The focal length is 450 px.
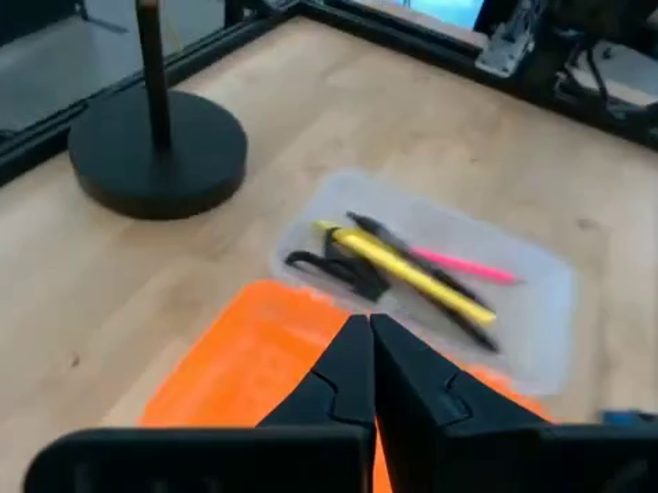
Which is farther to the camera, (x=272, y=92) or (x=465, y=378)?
(x=272, y=92)

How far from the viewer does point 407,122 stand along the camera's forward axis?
52.4cm

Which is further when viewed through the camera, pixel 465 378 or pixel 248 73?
pixel 248 73

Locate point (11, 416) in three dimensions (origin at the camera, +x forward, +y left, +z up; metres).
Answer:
(0.260, 0.190, -0.102)

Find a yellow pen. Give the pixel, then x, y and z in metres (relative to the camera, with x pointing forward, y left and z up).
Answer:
(410, 269), at (0.349, -0.064, -0.018)

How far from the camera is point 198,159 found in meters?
0.38

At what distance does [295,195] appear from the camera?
41.5cm

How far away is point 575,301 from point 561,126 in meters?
0.29

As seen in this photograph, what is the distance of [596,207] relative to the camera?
1.545ft

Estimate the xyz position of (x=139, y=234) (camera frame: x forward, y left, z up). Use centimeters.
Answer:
(35.9, 15.5, 0.9)

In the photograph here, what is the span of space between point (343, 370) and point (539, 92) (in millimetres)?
627

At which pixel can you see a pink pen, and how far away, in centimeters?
(465,263), 37.9 centimeters

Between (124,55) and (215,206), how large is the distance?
6.361ft

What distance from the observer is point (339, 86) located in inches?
21.71

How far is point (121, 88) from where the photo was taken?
44.5cm

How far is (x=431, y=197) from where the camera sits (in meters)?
0.44

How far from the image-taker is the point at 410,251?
371 mm

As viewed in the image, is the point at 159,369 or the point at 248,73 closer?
the point at 159,369

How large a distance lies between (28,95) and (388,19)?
1.63m
